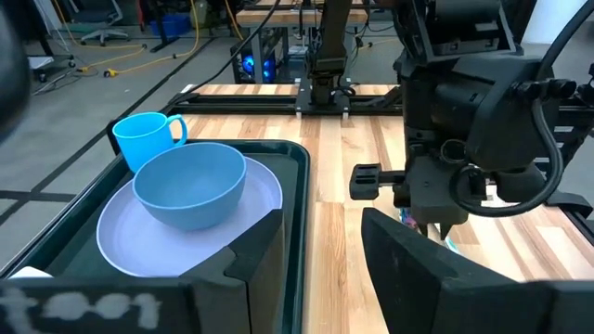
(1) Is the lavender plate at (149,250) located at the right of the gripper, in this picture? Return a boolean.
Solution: false
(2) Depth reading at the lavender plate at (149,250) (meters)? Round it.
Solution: roughly 0.38 m
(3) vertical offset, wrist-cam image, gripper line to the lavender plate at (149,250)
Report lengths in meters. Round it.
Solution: 0.17 m down
